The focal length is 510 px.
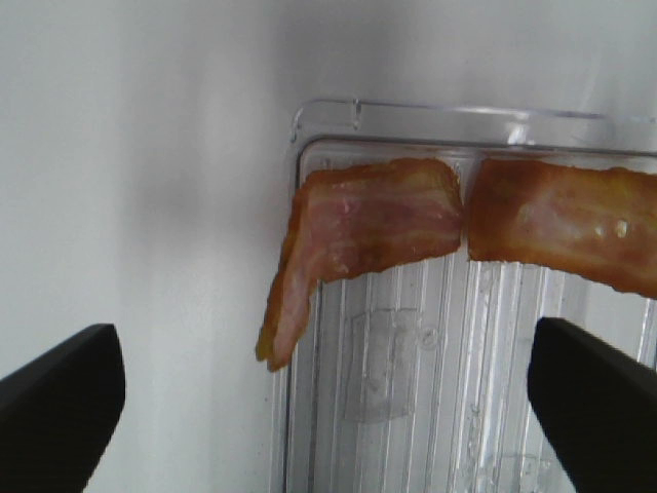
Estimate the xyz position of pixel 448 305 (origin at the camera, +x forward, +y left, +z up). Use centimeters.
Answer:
(22.3, -5.3, -3.6)

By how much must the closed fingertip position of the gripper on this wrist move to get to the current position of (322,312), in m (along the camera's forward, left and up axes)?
(0.096, 0.002, -0.006)

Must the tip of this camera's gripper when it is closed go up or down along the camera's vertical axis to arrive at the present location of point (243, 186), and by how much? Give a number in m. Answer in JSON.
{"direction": "up", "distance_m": 0.047}

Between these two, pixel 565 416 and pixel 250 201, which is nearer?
pixel 565 416

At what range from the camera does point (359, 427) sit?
0.228m

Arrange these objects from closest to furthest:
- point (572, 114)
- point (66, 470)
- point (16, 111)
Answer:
1. point (66, 470)
2. point (16, 111)
3. point (572, 114)

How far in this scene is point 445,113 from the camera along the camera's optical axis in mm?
210

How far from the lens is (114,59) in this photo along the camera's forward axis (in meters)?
0.190

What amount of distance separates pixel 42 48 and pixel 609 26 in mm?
223

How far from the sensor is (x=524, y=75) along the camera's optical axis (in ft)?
0.693

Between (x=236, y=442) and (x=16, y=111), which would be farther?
(x=236, y=442)

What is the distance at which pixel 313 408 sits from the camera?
22.4cm

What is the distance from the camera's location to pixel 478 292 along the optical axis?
0.224 m

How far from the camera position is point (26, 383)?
0.291ft

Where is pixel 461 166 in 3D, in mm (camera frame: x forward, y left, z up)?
(213, -57, 24)

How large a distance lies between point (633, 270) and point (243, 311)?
150mm

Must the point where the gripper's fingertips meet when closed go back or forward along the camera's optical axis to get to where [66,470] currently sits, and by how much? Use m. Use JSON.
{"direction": "back", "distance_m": 0.025}

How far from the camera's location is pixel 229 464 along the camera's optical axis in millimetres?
223

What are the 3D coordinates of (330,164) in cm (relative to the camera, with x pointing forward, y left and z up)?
(20.5, -0.1, 2.4)

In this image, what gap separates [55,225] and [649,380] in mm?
195

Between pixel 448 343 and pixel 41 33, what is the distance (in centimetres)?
20.4

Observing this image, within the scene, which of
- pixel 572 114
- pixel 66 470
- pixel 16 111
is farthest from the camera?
pixel 572 114

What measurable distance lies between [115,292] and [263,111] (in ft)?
0.306

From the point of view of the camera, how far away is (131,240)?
0.202m

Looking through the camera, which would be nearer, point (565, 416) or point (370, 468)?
point (565, 416)

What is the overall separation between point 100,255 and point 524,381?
0.193 meters

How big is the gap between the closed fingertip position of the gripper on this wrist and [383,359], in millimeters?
110
